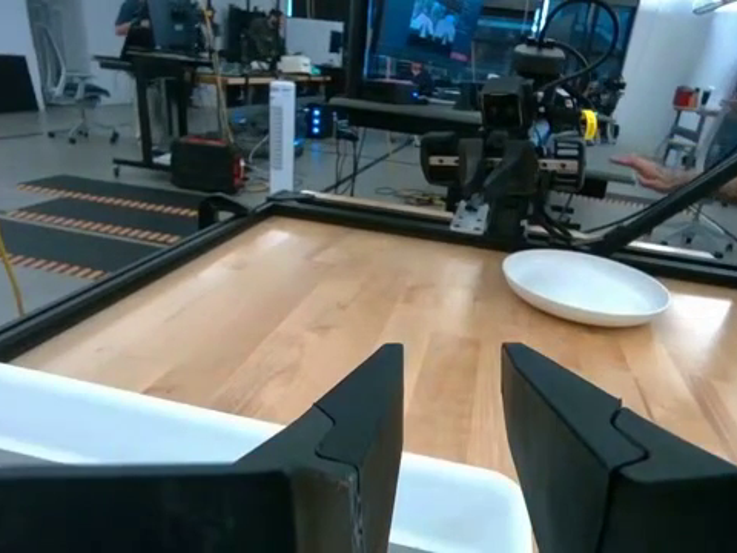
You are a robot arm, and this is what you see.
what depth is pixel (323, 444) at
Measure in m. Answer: 0.06 meters
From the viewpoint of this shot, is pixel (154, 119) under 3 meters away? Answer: nope
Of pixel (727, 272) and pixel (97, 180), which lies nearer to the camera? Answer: pixel (727, 272)
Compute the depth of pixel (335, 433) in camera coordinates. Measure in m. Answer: 0.07 meters
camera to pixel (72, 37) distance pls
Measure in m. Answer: 5.45 meters
